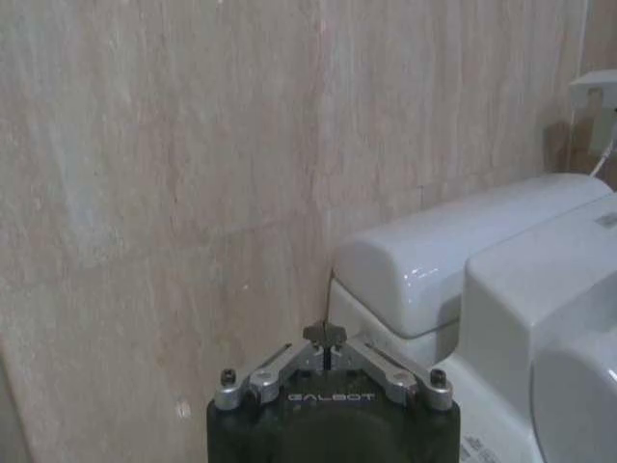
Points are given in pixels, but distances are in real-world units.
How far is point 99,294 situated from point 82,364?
65 millimetres

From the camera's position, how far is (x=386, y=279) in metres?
0.34

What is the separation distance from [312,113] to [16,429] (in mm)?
429

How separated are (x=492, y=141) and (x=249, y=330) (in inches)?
20.80

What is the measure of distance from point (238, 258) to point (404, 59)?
33.5 cm

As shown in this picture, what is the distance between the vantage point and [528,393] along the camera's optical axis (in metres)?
0.23

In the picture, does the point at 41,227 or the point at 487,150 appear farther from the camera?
the point at 487,150

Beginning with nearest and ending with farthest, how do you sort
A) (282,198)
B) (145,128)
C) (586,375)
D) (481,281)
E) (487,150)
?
(586,375), (481,281), (145,128), (282,198), (487,150)

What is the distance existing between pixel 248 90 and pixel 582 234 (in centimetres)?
37.5

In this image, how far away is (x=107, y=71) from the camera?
31.5 cm

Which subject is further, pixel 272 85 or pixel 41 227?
pixel 272 85

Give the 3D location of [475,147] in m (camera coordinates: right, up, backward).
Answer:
(0.308, 0.126, -0.590)

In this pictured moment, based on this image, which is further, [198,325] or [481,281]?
[198,325]

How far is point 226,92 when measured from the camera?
1.214 ft

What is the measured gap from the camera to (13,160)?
0.967 feet

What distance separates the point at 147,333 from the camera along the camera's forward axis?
0.38 m

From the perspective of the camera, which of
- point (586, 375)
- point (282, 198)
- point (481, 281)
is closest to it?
point (586, 375)

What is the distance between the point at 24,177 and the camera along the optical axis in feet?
0.98

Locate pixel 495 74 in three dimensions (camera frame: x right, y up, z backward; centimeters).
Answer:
(34.1, 22.6, -58.3)

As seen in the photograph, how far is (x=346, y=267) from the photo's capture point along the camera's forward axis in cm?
40.4

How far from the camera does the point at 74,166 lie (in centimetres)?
31.6

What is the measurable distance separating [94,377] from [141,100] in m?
0.24

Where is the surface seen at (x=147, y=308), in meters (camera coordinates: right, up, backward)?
(-0.195, -0.064, -0.370)
